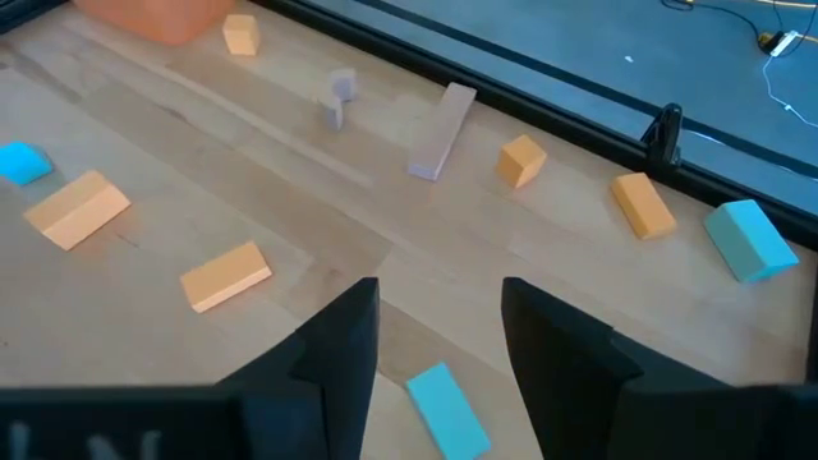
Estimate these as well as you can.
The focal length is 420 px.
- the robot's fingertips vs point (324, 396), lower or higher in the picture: Higher
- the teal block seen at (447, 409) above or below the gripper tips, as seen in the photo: Below
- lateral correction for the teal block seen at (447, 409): Right
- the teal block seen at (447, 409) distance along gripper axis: 118 mm
